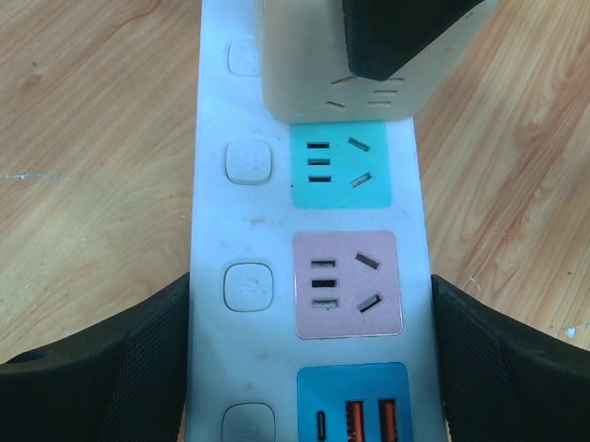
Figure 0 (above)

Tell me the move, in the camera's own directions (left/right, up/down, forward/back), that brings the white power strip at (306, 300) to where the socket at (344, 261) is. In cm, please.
right 1.2cm / up 1.2cm / forward 0.4cm
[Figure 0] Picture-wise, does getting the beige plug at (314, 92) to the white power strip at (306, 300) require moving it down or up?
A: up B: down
B: down
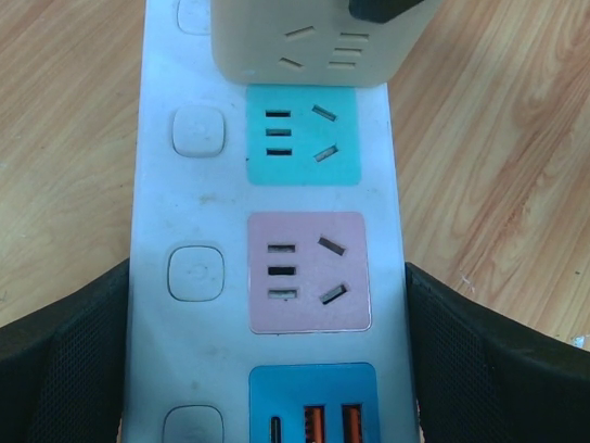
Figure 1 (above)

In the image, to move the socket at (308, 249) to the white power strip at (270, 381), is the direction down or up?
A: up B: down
B: down
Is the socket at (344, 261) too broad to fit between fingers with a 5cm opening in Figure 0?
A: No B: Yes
A: No
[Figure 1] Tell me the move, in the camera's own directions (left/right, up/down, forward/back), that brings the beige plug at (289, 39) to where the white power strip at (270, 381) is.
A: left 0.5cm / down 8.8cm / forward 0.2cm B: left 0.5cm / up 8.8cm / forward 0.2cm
A: left 0.5cm / down 8.8cm / forward 0.2cm
